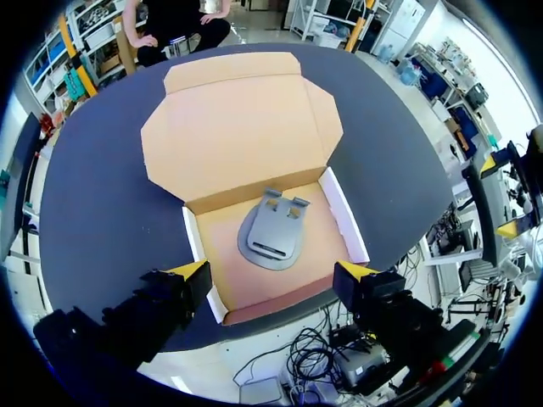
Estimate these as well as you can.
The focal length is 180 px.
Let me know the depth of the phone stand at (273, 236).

21.1 centimeters

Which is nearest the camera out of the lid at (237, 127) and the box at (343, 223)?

The lid

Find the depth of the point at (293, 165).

22.0 centimeters

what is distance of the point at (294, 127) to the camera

21.4 centimeters

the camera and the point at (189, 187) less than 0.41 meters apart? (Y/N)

Y

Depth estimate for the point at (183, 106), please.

17.6 centimeters

